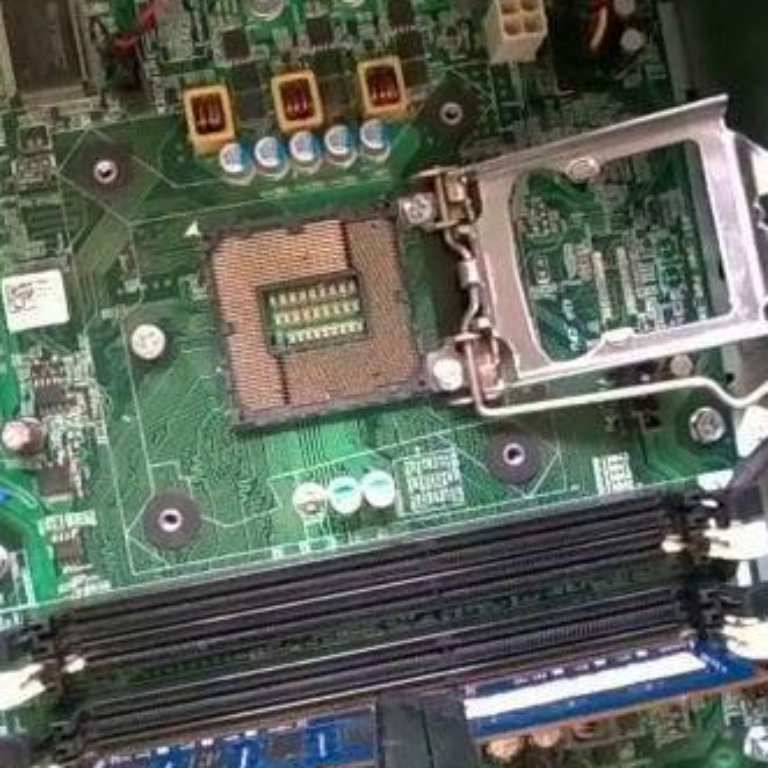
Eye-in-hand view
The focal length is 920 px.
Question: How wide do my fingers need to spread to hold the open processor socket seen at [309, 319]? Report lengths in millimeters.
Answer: 39 millimeters, roughly.

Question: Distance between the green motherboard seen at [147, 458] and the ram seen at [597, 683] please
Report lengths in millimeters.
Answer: 102 millimeters

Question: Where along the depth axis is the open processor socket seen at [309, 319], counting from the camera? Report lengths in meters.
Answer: 0.195 meters.

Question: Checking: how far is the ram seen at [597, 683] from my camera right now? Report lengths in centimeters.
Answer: About 17.7 centimeters from the camera.

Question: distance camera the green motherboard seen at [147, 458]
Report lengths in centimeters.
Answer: Approximately 19.4 centimeters.

